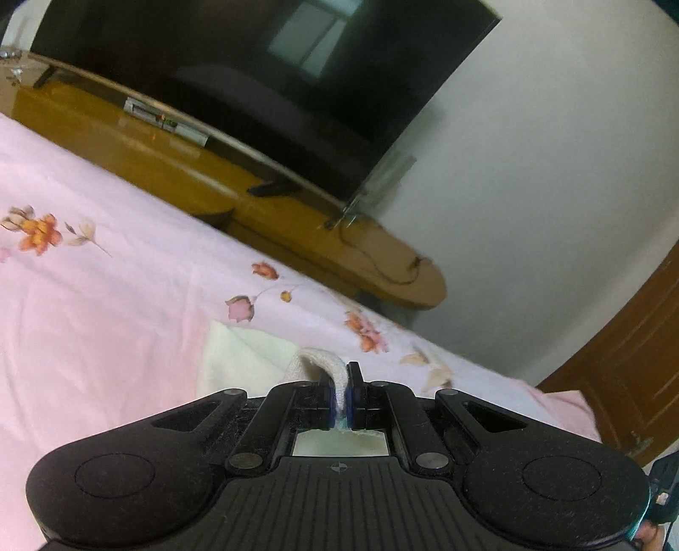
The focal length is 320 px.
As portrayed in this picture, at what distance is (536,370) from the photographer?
1677 mm

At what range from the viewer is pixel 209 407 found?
0.085 meters

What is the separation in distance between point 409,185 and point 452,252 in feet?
1.068

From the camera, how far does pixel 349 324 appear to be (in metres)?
0.380

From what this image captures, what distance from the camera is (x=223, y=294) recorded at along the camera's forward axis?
28.2 centimetres

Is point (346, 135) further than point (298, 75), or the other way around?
point (346, 135)

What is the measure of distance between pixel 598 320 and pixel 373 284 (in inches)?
63.27

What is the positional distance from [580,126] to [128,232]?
1438 millimetres

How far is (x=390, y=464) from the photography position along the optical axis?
0.061 meters

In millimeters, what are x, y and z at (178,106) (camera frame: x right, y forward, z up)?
(-392, 589, 449)

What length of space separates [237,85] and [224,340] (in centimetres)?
63.3

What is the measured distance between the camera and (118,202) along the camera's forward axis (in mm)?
264

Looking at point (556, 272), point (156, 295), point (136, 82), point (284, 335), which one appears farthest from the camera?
point (556, 272)

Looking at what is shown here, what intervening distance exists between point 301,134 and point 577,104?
1.082 meters

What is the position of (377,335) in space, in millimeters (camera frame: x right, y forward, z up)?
(43, 402, -50)

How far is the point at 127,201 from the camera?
274 mm

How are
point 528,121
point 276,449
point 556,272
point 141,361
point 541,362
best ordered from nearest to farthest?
point 276,449 < point 141,361 < point 528,121 < point 556,272 < point 541,362

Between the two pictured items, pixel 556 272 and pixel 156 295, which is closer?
pixel 156 295

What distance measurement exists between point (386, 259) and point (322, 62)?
1.822 feet

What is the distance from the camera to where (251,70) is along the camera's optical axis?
567mm

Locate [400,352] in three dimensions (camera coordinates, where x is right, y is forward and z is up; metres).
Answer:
(0.075, 0.407, -0.074)

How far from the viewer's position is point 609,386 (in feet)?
4.053

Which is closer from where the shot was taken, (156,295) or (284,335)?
(156,295)
